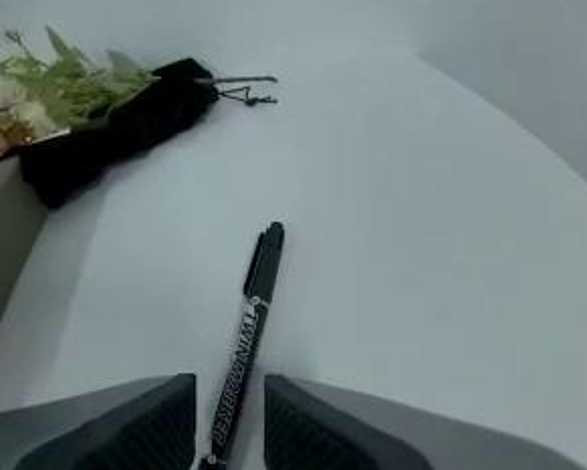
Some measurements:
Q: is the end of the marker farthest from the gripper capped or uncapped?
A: capped
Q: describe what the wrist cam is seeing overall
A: A black marker with white lettering lies on a plain pale surface, its lower end between two dark gripper fingers. At the upper left there's a bunch of flowers and greenery with black wrapping around it. The rest of the surface is mostly empty.
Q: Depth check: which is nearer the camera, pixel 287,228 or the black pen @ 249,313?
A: black pen @ 249,313
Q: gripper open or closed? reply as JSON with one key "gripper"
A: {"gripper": "open"}
